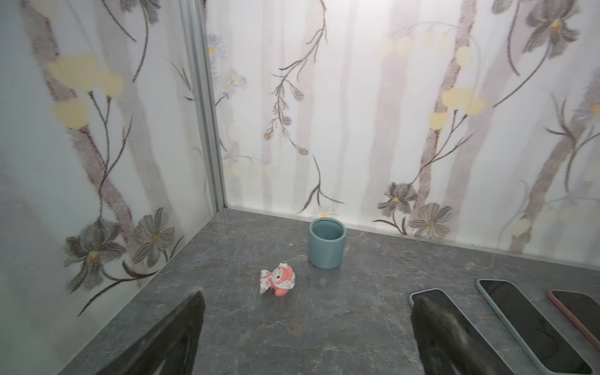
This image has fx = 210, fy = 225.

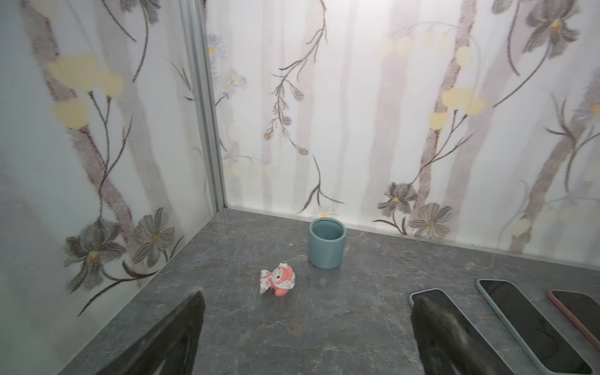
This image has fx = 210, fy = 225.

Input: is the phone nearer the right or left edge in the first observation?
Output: right
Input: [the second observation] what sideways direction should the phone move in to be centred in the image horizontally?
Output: left
